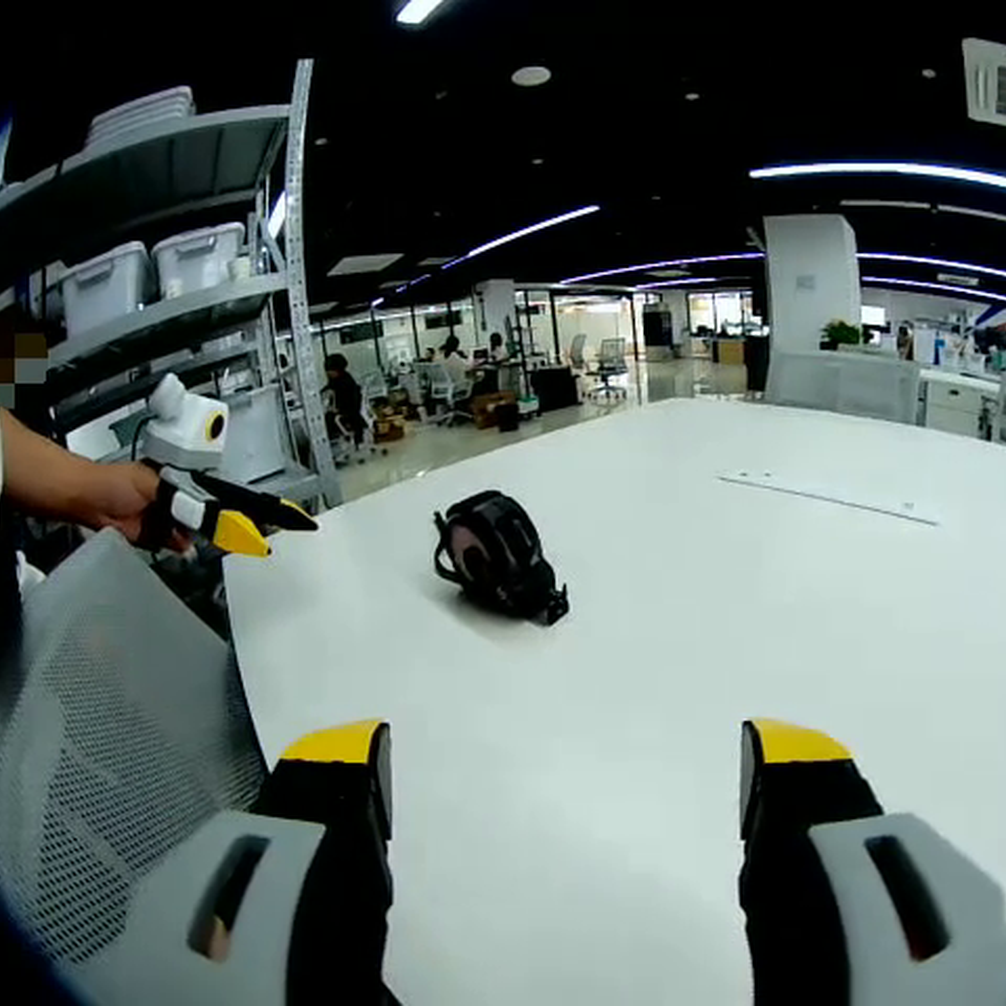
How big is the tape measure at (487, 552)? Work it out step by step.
Physical span ≈ 9.7 cm
Edge pixels: (462, 499), (518, 616)
Span in the image = √((518 - 462)² + (616 - 499)²) = 130 px
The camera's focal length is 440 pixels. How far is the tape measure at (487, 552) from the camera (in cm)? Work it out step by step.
Distance = focal length × physical span / span in the image = 440 × 9.7 / 130 = 32.8 cm
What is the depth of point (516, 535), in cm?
31.3
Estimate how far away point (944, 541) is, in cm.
33.2
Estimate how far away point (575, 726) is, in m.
0.223
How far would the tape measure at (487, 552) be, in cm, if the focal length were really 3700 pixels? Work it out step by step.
Distance = focal length × physical span / span in the image = 3700 × 9.7 / 130 = 276.1 cm
